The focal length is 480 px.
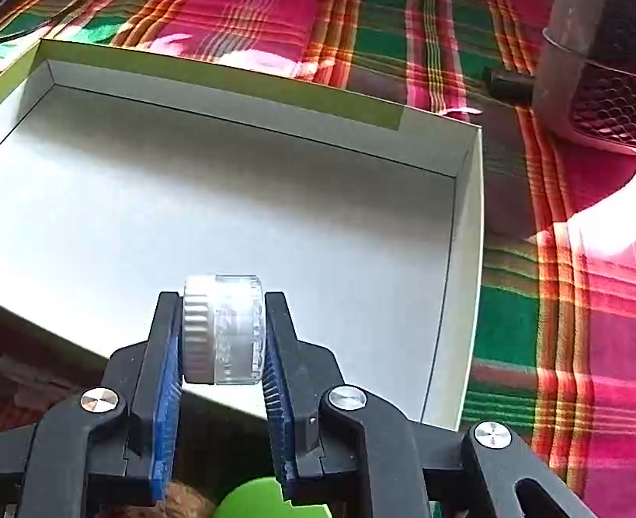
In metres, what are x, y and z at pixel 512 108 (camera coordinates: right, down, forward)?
(0.128, -0.090, 0.279)

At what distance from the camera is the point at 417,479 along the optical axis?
6.5 cm

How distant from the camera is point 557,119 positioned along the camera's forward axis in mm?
247

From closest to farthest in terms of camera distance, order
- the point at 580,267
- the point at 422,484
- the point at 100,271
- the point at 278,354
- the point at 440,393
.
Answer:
the point at 422,484, the point at 278,354, the point at 440,393, the point at 100,271, the point at 580,267

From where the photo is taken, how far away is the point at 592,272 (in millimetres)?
215

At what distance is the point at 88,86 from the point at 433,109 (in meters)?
0.200

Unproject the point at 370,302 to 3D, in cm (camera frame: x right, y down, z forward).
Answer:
(2.1, 1.8, 19.2)

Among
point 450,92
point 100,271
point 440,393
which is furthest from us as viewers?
point 450,92

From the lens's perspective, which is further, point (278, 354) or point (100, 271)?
point (100, 271)

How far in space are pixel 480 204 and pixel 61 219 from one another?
0.180 metres

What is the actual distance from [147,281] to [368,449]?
0.454 feet

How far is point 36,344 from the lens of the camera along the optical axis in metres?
0.147

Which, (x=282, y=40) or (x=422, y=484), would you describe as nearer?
(x=422, y=484)

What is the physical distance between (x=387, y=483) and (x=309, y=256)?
0.464ft

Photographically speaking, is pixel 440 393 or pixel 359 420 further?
pixel 440 393

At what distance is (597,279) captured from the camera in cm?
21.3

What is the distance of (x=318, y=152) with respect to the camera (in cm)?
23.1

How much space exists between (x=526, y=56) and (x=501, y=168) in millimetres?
142

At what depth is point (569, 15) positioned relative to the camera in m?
0.208

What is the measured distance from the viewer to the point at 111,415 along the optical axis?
70mm

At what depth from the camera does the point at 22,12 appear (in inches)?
11.60

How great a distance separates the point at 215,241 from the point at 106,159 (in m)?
0.074

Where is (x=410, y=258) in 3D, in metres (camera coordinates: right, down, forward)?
(0.040, 0.001, 0.205)
